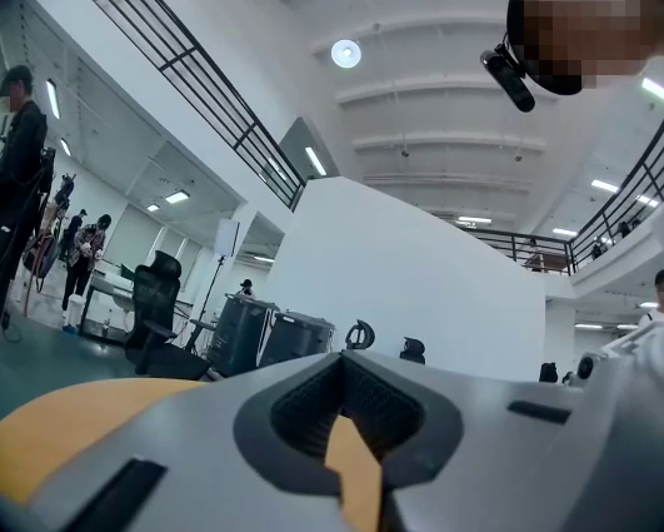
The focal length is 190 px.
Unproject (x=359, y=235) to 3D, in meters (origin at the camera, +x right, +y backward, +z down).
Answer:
(0.422, -2.850, -0.462)

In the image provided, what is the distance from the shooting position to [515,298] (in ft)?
5.682

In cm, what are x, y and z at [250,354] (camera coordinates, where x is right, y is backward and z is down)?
(-98.0, -208.3, 107.1)

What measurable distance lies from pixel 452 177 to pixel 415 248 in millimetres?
5091

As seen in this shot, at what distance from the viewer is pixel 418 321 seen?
211.0 cm

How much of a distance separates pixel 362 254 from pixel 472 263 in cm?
151.4

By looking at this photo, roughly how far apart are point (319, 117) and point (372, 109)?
1653 millimetres

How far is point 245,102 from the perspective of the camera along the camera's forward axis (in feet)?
7.623

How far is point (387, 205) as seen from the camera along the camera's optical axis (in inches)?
113.08

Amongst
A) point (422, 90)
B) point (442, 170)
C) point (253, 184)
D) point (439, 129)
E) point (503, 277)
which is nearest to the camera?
point (503, 277)

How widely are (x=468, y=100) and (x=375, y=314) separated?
570.6cm

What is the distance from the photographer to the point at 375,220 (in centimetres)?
284.1

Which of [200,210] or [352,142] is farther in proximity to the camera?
[352,142]

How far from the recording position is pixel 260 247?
576.2 cm

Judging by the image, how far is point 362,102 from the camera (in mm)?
4186

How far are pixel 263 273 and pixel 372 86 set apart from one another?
21.147 ft

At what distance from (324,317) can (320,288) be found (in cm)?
42.8

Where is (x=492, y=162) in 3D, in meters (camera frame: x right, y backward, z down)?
(5.113, -4.384, -3.312)

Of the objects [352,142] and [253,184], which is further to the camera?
[352,142]

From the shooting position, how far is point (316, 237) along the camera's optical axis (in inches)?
124.54

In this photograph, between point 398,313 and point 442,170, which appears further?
point 442,170

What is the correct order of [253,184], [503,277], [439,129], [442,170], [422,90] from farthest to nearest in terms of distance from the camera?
[442,170] → [439,129] → [422,90] → [253,184] → [503,277]

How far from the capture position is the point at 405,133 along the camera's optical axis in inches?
186.53
